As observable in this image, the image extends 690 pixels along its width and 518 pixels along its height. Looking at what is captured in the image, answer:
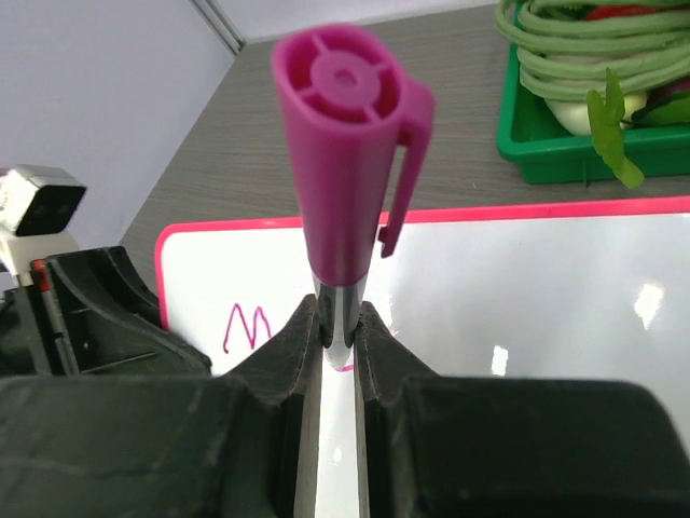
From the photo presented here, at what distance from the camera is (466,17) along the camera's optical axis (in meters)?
0.522

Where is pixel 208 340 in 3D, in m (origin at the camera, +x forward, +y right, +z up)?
(0.271, -0.089, -0.053)

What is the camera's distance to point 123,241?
0.650 m

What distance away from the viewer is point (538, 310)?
0.171 metres

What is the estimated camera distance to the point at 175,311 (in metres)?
0.284

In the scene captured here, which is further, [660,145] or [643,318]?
[660,145]

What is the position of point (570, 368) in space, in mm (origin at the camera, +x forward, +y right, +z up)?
(168, 90, -44)

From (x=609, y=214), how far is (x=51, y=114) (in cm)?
70.9

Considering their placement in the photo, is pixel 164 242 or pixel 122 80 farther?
pixel 122 80

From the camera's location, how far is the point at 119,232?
2.282ft

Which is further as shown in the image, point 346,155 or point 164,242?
point 164,242

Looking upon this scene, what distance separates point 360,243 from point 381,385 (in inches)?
1.08

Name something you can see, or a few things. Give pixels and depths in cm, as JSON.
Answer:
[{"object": "whiteboard", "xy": [518, 281], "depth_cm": 17.3}]

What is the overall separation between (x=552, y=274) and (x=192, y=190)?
56.6 cm

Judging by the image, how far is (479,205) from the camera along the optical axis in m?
0.388

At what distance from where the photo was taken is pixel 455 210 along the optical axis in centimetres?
18.0

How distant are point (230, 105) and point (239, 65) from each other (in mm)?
105

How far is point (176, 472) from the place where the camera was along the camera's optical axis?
3.0 cm
